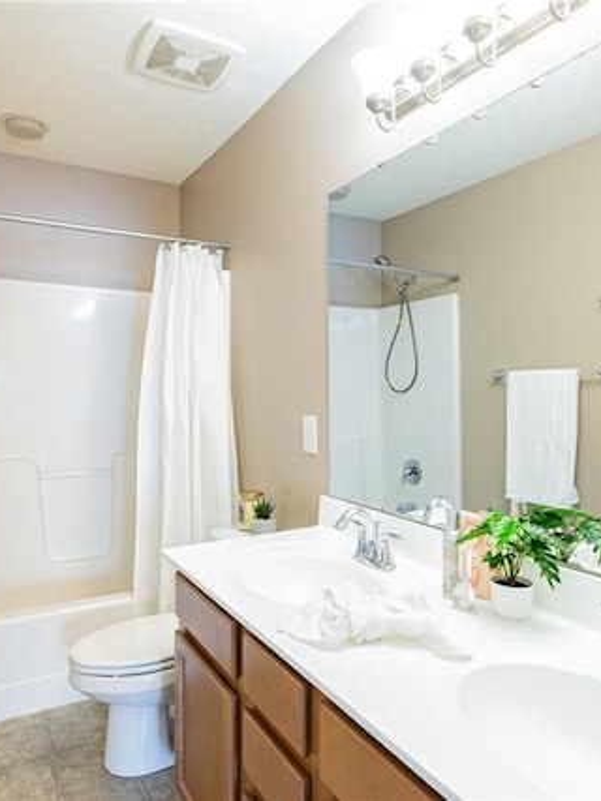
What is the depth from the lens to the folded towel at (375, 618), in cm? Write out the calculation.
Edge pixels: (279, 630), (459, 645)
True size across the line of sight ≈ 33.0 cm
Apparent size = sqrt((459 - 279)^2 + (645 - 630)^2) = 181 px
Focal length ≈ 550 px
Depth = focal length * true size / apparent size = 550 * 33.0 / 181 = 100.3 cm
